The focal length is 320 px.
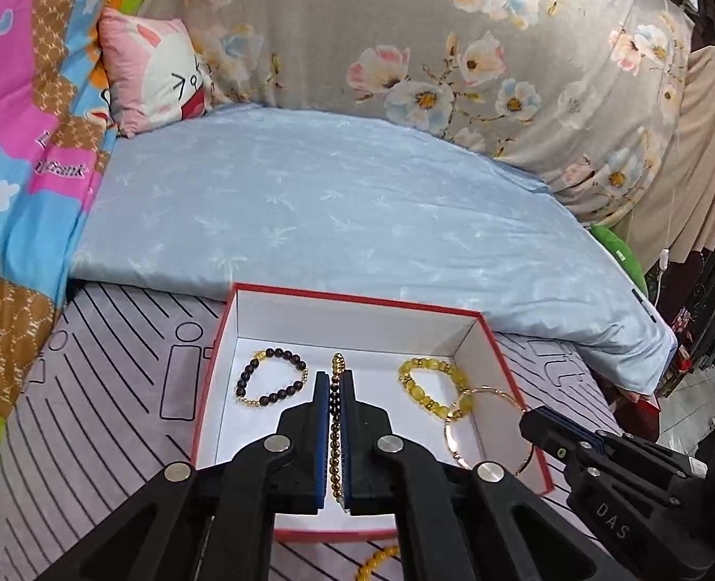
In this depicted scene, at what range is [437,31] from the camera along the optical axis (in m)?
0.713

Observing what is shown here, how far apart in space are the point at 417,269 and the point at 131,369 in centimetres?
32.6

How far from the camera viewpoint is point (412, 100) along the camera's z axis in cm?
90.1

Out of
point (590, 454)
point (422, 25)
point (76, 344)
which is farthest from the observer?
point (422, 25)

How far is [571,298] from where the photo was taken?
46.1 centimetres

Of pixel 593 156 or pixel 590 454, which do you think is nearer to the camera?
pixel 590 454

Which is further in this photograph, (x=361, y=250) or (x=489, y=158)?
(x=489, y=158)

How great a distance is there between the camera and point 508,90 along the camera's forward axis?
2.752ft

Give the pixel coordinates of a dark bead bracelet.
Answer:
(272,378)

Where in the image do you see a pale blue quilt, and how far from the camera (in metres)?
(333, 207), 0.460 metres

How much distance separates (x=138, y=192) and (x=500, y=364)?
0.492 metres

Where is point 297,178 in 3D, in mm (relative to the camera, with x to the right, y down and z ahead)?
(-98, -188, 514)

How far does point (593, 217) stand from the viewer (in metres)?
1.002

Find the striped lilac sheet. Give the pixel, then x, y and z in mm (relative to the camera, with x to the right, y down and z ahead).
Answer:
[87, 428], at (-205, 106, 166)

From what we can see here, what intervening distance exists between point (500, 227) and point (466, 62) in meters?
0.612

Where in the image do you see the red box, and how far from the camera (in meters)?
[216,367], 0.194 meters

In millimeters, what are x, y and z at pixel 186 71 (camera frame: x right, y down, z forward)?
(-435, -584, 618)

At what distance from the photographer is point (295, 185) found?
48.9 centimetres

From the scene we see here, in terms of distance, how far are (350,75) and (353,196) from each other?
597 millimetres

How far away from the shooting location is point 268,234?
36.3 cm

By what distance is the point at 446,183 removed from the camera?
2.391ft

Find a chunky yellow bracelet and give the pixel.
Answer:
(431, 384)

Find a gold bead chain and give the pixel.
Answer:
[334, 444]
